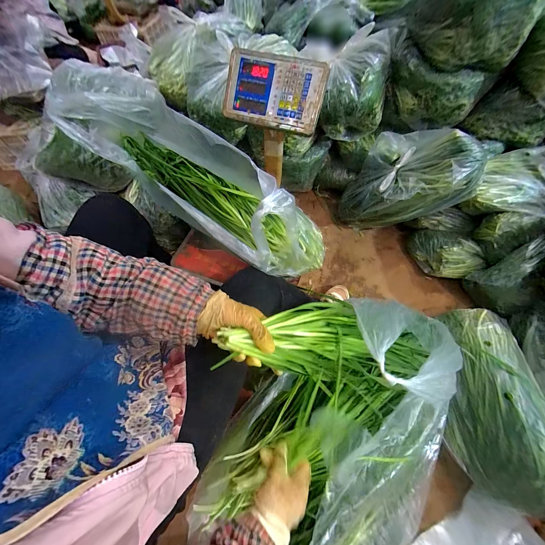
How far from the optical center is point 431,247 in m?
0.840

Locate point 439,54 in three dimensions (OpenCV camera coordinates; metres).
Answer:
(0.472, -0.616, 0.661)

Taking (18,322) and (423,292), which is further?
(423,292)

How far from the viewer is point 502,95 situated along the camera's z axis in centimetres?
70.7

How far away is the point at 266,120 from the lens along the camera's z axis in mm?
589

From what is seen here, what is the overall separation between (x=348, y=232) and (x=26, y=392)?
0.961 metres

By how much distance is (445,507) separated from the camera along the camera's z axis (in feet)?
1.824

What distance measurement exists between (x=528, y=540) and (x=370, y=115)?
1202mm

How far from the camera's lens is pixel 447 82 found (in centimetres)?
68.4

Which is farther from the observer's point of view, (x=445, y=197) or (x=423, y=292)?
(x=423, y=292)

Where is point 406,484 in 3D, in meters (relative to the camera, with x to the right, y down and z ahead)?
(0.243, 0.384, 0.424)

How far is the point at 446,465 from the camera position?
59.9 centimetres

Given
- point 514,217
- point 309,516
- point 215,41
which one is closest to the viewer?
point 309,516

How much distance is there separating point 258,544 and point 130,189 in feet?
2.847

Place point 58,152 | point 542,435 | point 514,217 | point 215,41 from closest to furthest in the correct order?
point 542,435 < point 58,152 < point 514,217 < point 215,41

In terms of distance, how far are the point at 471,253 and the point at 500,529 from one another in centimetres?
70.1

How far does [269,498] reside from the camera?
30.3 centimetres

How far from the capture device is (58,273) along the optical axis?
0.849ft

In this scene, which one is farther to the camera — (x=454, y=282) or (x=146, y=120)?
(x=454, y=282)

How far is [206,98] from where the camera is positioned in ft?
2.856

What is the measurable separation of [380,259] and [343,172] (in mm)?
401

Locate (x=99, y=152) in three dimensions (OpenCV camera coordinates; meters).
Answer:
(-0.321, -0.222, 0.433)

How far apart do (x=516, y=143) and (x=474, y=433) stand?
0.915 m
